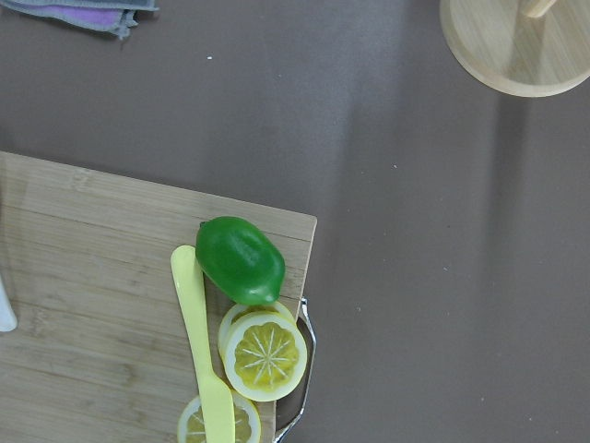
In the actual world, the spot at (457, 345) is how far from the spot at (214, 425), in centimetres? roughly 19.1 centimetres
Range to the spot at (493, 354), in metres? roughly 0.330 metres
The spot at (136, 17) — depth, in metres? roughly 0.368 metres
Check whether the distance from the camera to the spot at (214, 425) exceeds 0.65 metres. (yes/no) no
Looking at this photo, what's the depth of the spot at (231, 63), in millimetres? roughly 363 millimetres
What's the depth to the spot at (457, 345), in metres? roughly 0.331 metres
